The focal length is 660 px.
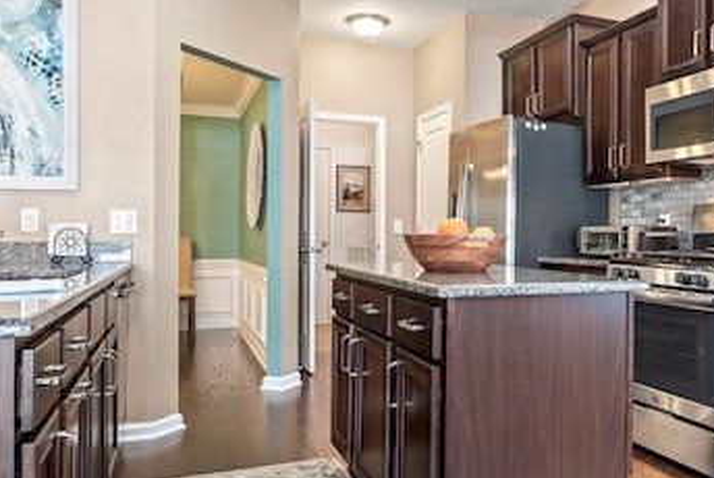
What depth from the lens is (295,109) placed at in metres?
4.81

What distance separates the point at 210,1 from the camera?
4046mm

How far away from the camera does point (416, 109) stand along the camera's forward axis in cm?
640

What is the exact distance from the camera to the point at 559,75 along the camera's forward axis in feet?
14.7

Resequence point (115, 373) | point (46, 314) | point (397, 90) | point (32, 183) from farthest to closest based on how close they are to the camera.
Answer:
point (397, 90) > point (32, 183) > point (115, 373) > point (46, 314)

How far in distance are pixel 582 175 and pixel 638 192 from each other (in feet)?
1.33

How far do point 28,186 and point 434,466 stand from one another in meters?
2.61

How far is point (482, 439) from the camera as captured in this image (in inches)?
71.9

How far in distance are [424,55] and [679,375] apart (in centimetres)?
409

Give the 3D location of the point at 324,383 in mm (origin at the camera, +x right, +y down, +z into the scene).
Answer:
(-204, 1033, 4867)

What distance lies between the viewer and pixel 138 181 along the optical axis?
3670 mm

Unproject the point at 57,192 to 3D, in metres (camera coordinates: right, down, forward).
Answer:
(-1.46, -0.24, 3.57)

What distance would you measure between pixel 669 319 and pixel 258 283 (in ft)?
11.7

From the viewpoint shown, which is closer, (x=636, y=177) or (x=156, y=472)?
(x=156, y=472)

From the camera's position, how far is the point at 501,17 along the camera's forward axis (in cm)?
536

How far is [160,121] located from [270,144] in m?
1.14

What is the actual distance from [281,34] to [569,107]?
2055mm

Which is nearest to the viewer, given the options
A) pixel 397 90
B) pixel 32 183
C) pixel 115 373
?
pixel 115 373

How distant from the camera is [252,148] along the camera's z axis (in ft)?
19.6

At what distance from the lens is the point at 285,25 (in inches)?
185

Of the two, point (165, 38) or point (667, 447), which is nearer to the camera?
point (667, 447)

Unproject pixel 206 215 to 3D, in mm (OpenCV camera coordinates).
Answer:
(-1585, -268, 7555)

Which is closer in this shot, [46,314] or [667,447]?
[46,314]
